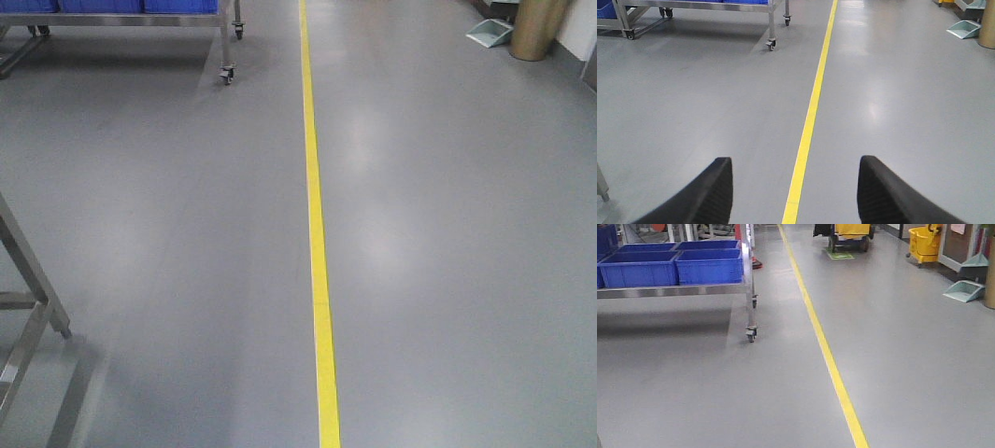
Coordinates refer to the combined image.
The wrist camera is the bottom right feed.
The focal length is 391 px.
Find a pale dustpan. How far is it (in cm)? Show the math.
Location: (964, 291)
Endpoints: (950, 286), (981, 296)
Size in pixels = √((981 - 950)² + (296 - 286)²) = 33 px
Actual size ≈ 28.9 cm
Depth = focal length × actual size / size in pixels = 391 × 28.9 / 33 = 342.4 cm
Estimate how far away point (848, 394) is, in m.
2.151
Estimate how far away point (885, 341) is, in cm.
273.6
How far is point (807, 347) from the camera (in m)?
2.692
